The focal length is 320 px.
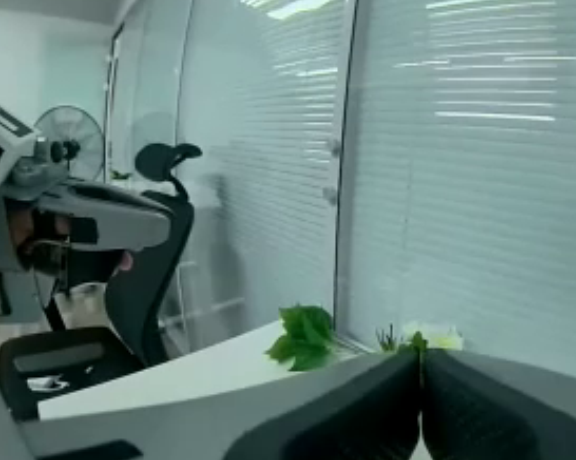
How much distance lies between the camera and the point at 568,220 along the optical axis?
35.7 cm

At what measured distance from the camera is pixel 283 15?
2.897ft

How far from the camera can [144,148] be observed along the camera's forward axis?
1.340 meters

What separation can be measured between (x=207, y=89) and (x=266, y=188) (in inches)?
24.67

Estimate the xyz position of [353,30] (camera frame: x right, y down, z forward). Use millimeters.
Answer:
(123, -464, 658)

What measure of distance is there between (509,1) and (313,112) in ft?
1.768

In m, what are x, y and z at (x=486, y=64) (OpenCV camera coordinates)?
(0.321, -0.288, 0.426)

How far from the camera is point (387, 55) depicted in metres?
0.594

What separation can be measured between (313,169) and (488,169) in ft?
1.534

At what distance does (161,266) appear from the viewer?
42.93 inches

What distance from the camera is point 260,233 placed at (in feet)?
3.590

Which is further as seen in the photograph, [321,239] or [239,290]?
[239,290]

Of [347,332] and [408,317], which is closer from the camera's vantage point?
[408,317]

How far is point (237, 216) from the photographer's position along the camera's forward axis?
1214 millimetres

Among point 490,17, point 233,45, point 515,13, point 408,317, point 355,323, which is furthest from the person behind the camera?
point 233,45

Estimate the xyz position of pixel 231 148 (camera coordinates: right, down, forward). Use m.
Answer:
(-0.216, -0.290, 1.205)

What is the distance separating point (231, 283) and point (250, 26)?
3.155 feet

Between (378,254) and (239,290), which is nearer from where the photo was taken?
(378,254)

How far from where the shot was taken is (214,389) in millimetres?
606

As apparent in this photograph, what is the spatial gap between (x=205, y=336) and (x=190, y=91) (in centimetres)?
119.1

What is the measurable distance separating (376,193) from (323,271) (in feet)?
0.855

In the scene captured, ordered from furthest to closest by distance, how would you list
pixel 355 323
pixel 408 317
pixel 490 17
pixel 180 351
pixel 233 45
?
pixel 180 351 > pixel 233 45 > pixel 355 323 > pixel 408 317 > pixel 490 17

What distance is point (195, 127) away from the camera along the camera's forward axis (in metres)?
1.488
